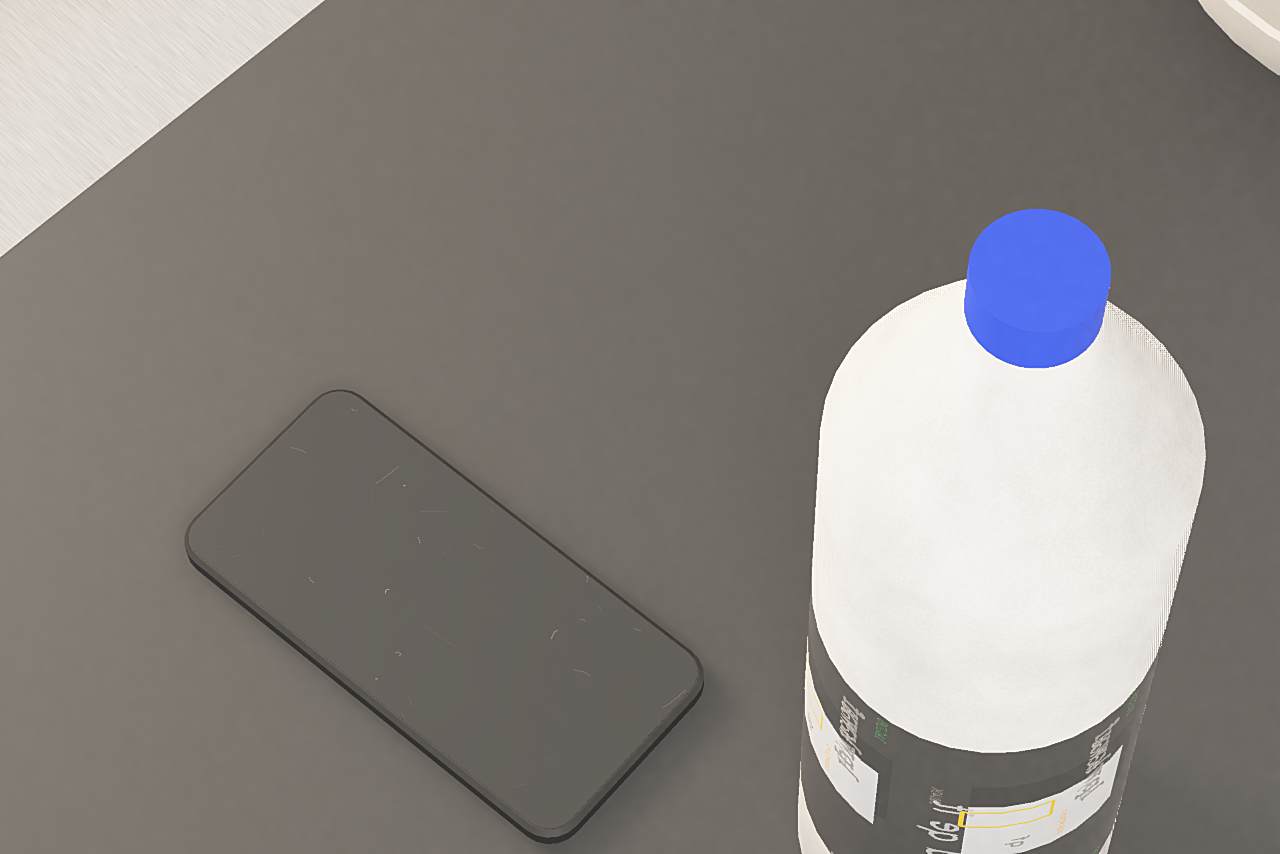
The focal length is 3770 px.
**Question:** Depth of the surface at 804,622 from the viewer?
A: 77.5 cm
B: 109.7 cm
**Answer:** B

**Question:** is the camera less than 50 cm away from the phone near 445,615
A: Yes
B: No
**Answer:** B

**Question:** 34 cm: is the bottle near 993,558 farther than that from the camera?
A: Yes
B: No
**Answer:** A

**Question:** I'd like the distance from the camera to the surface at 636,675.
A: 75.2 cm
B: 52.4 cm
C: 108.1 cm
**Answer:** C

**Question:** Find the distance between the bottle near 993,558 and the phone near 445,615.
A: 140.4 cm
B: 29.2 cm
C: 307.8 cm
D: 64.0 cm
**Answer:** B

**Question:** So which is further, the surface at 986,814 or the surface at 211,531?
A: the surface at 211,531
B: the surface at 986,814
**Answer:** A

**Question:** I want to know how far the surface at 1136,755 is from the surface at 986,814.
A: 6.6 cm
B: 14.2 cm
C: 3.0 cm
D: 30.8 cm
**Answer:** B

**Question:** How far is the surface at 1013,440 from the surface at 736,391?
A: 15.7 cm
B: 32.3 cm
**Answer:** B

